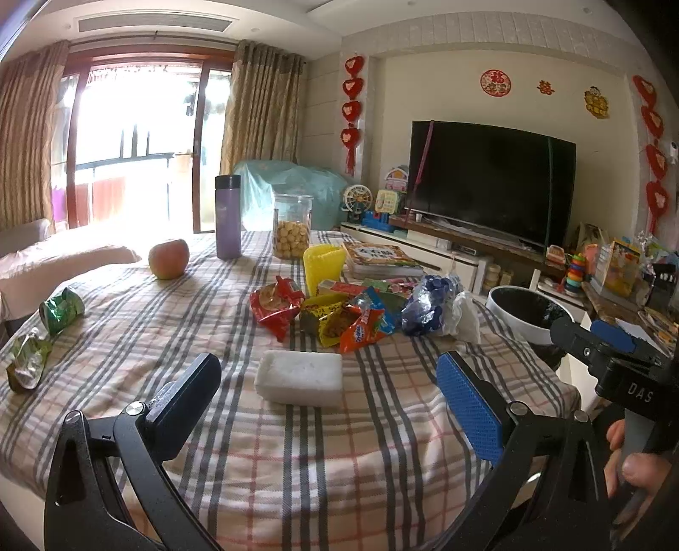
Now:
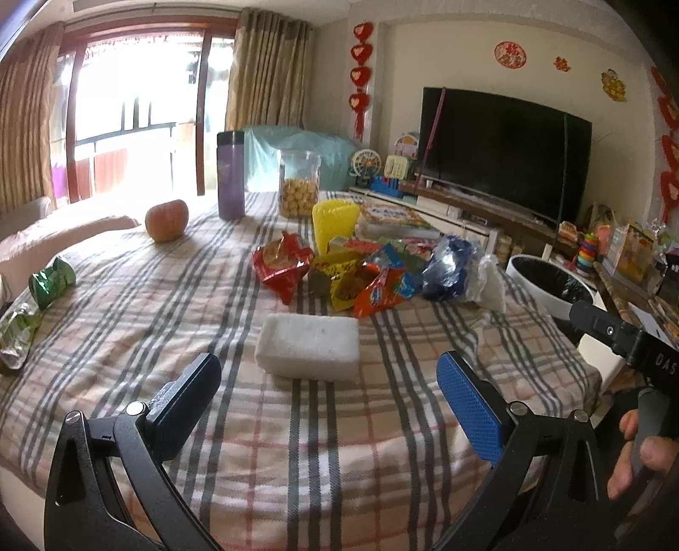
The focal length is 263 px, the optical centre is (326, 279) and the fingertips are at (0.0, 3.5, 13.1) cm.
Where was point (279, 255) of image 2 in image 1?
[274, 298]
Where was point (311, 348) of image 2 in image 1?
[302, 379]
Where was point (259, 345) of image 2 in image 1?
[258, 376]
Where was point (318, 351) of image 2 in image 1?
[308, 381]
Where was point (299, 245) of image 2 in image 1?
[291, 289]
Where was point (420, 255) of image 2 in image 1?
[402, 294]
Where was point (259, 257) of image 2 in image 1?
[256, 299]
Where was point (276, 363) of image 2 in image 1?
[272, 391]
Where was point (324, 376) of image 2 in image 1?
[313, 402]
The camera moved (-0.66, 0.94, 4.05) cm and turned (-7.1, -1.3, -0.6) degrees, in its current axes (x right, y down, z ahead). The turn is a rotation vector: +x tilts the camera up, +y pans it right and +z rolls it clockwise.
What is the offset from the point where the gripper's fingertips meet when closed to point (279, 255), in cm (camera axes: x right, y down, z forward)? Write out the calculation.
Same point in image 1: (274, 298)
Lens distortion: small
With the camera's turn undone = (274, 298) rotated by (7.1, 1.3, 0.6) degrees = (280, 265)
Disparity in y = 265 - 255 = 10 px
Pixels from centre = 265 - 279 = -14 px
Depth = (focal length * move down - pixels from centre * move ahead) / disparity = (263 * 0.94 - (-14) * 4.05) / 10 = (247.22 - (-56.7)) / 10 = 303.92 / 10 = 30.4 cm
Right of the camera = (x - centre x) * depth / focal length = (279 - 326) * 30.4 / 263 = -5.4 cm
Down from the camera = (y - centre y) * depth / focal length = (255 - 279) * 30.4 / 263 = -2.8 cm
From the fingertips = (right, down, depth) - fingertips = (-5.4, -2.8, 30.4) - (0.0, 3.5, 13.1) = (-5.4, -6.3, 17.3) cm
Would the fingertips close on that exact spot? no
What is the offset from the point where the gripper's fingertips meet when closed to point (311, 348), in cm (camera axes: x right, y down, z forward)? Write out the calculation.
Same point in image 1: (302, 379)
Lens distortion: small
With the camera's turn undone = (302, 379) rotated by (7.1, 1.3, 0.6) degrees = (308, 343)
Disparity in y = 343 - 348 = -5 px, too small to triangulate
Depth ~ 19.1 cm
Right of the camera ~ -1.1 cm
Down from the camera ~ 5.2 cm
From the fingertips = (right, down, depth) - fingertips = (-1.1, 5.2, 19.1) - (0.0, 3.5, 13.1) = (-1.1, 1.7, 6.0) cm
Would the fingertips close on that exact spot? no
